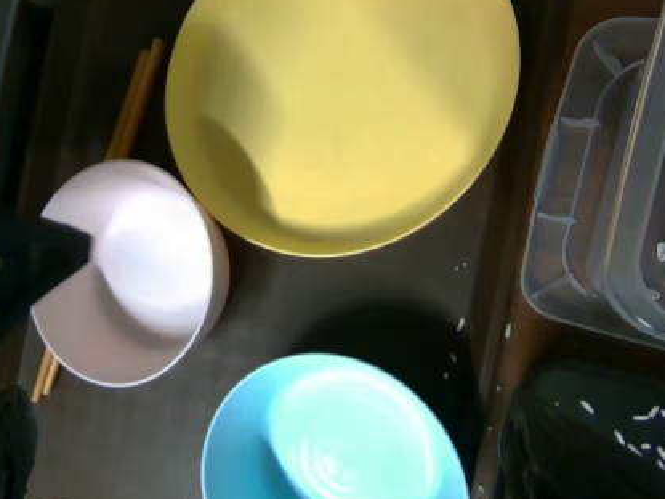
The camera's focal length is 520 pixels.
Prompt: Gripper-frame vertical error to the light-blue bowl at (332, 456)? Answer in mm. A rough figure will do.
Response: 142 mm down

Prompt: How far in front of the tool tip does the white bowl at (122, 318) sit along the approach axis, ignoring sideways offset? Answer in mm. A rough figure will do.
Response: 201 mm

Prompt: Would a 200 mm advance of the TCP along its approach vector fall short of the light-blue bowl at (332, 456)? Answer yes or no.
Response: no

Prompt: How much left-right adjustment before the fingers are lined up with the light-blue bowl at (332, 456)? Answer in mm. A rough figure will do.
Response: 36 mm right

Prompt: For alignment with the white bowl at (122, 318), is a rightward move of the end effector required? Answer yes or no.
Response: no

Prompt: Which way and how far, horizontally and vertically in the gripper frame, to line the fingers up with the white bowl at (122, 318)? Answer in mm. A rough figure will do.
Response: 87 mm left; 105 mm down

